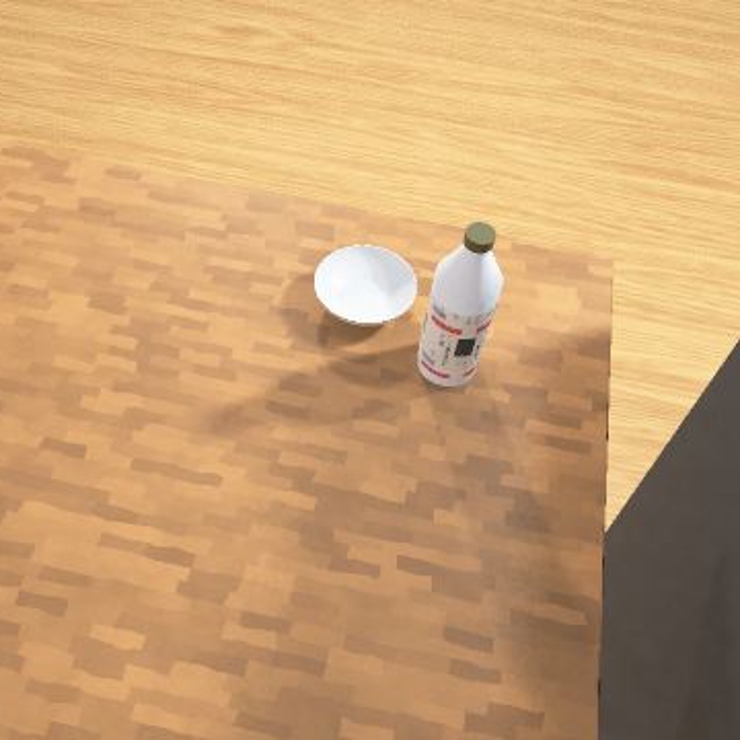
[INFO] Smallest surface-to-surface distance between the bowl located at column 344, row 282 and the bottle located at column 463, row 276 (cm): 3.4
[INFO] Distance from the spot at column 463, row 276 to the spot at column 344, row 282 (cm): 23.6
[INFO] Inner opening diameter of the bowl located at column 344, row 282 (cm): 12.0
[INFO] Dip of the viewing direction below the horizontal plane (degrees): 54
